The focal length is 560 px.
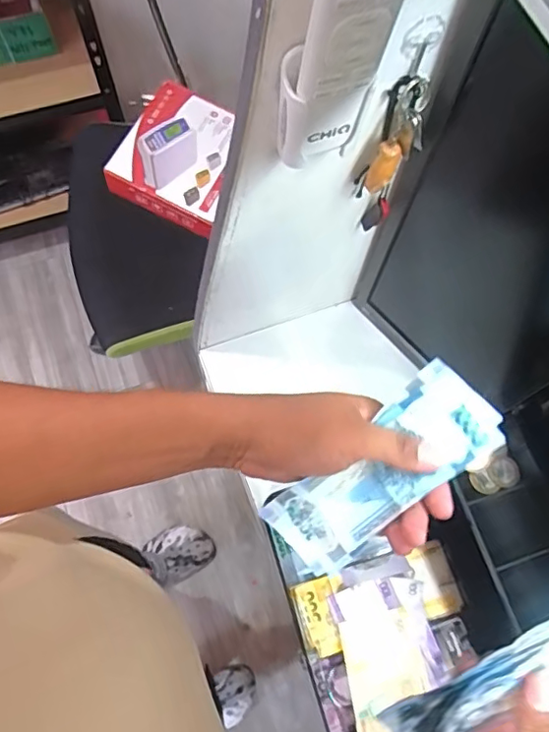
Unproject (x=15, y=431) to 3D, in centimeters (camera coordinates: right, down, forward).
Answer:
(-15.9, 4.0, 34.0)

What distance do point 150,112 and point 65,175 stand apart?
1.481 ft

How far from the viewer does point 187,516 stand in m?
1.303

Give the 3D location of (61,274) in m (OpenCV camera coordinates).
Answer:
(-0.588, -0.251, 1.535)

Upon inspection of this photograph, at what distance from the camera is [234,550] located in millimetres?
1295

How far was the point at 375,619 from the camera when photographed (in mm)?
528

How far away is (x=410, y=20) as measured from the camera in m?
0.316

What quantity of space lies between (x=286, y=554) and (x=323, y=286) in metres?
0.287

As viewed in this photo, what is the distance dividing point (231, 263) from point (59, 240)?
1215mm

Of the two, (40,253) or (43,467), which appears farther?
(40,253)

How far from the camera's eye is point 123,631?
29.3 centimetres

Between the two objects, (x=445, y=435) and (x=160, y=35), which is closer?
(x=445, y=435)

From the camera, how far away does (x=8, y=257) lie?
59.83 inches

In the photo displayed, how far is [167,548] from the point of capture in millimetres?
1240

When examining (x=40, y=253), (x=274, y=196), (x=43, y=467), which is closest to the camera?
(x=43, y=467)

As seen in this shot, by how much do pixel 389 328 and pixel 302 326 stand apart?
10.4 centimetres

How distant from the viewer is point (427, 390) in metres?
0.354

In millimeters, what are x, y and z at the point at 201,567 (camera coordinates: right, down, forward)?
(-169, 463, 1278)

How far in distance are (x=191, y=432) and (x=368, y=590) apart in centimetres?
29.1

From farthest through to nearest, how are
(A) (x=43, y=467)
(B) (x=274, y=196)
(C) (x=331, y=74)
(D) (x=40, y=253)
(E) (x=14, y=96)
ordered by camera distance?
1. (D) (x=40, y=253)
2. (E) (x=14, y=96)
3. (B) (x=274, y=196)
4. (A) (x=43, y=467)
5. (C) (x=331, y=74)

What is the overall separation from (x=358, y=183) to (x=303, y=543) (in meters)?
0.280

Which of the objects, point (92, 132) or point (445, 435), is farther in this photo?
point (92, 132)

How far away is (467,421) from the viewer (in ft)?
1.192
